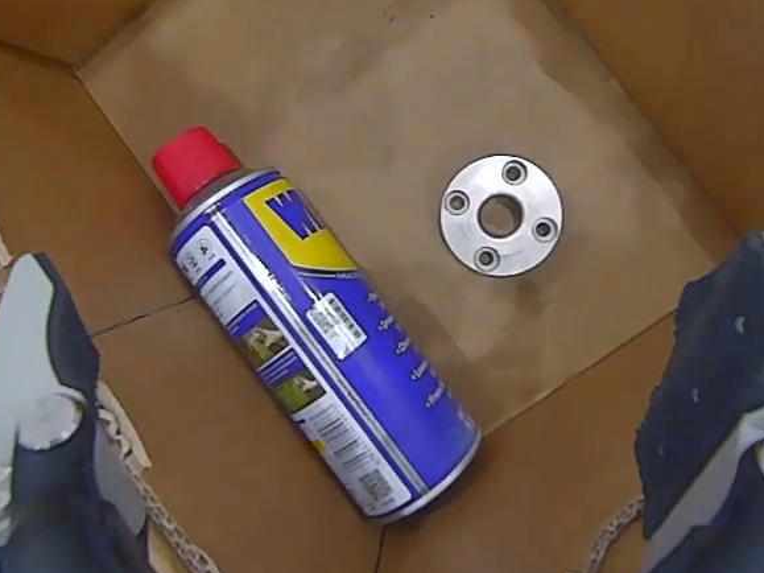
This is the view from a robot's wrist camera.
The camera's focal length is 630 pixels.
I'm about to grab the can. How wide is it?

6.2 cm.

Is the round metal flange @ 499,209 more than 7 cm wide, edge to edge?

No.

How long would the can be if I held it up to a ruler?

19.5 cm.

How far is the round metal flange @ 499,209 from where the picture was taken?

30.4 cm.

